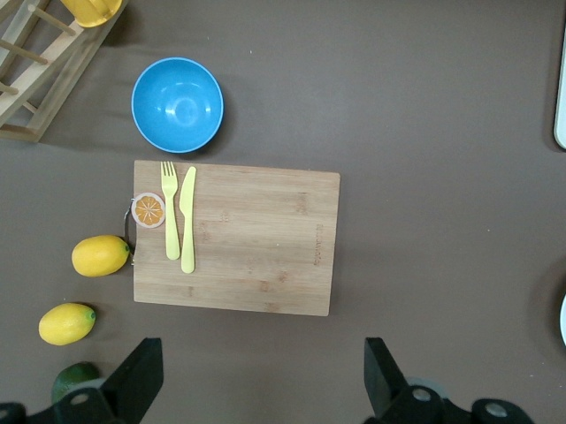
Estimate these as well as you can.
How far off is the orange @ (x=148, y=207) from whoever took this picture? Tell me briefly. Roughly 0.549 metres.
What gripper opening do I need for the orange @ (x=148, y=207)? Tell me briefly. Somewhere near 0.054 metres.
From this vantage point, how far off is the cutting board @ (x=263, y=221)? Tell me briefly. Roughly 0.550 metres from the viewpoint.
